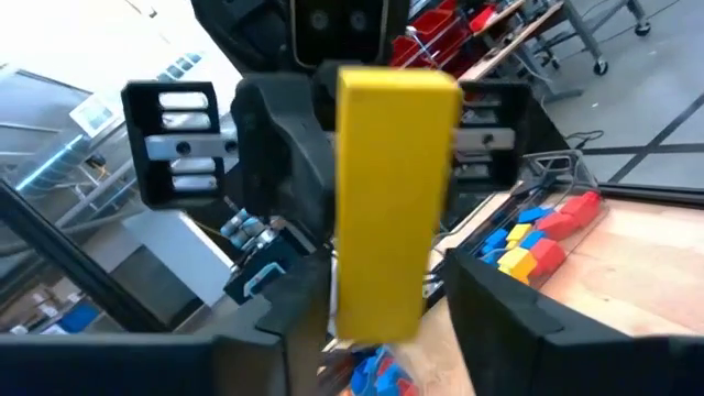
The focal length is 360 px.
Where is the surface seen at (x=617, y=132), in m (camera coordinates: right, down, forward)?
(1.569, -0.402, 2.098)

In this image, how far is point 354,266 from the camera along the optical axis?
97 mm

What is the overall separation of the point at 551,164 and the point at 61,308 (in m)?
4.489

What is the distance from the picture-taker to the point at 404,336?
10.8 cm

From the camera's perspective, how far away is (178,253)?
14.420 feet

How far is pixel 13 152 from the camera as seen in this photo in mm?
3459

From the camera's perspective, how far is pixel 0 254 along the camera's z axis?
3.373 metres

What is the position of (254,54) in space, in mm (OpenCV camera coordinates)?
(-62, -91, 223)

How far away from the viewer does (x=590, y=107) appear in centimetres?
259.7

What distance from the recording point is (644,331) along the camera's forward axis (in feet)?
1.245

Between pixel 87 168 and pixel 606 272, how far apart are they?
484.6 cm

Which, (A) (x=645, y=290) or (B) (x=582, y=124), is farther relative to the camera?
(B) (x=582, y=124)

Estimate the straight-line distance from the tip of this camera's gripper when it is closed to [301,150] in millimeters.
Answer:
44

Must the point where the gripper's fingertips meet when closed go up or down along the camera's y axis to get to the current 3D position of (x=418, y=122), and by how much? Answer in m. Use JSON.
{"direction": "up", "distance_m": 0.036}

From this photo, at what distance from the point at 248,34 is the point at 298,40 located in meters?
0.059

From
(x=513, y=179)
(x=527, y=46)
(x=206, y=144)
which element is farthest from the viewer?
(x=527, y=46)

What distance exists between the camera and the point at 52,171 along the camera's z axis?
3.647 meters

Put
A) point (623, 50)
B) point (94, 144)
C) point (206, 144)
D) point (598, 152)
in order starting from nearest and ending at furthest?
point (206, 144) < point (598, 152) < point (623, 50) < point (94, 144)

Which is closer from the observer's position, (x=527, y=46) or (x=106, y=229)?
(x=527, y=46)

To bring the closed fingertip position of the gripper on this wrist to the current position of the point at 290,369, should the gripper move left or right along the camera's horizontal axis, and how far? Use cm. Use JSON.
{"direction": "left", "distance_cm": 2.2}

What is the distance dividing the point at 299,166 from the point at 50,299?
4.622 m

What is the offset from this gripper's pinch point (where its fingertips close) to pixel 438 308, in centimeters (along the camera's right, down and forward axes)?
(15.0, 18.6, 56.4)

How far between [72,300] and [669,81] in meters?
5.245

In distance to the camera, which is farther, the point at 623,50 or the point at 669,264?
the point at 623,50

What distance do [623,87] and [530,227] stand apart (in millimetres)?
2600

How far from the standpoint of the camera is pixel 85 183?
3989 millimetres

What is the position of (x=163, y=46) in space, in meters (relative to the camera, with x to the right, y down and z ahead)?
(-1.984, -1.606, 3.705)
